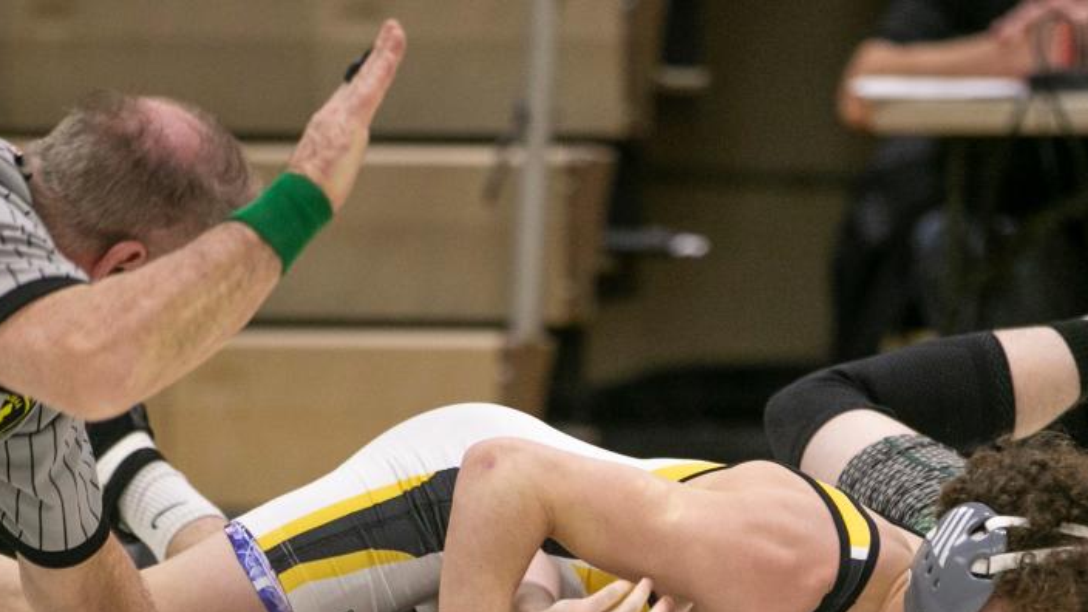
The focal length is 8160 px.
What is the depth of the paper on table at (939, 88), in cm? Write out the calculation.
Endpoints: (850, 88), (1029, 88)
Real size ≈ 23.6 cm
Size in pixels = 1029 − 850 = 179 px
Distance = focal length × real size / size in pixels = 8160 × 23.6 / 179 = 1075.8 cm
